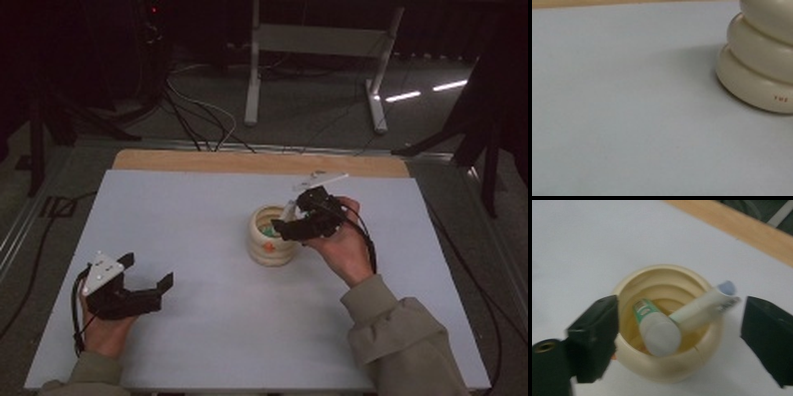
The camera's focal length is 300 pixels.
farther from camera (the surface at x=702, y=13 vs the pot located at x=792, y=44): The surface at x=702, y=13.
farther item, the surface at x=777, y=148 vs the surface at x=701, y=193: The surface at x=777, y=148.
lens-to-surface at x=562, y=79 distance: 0.261 m.
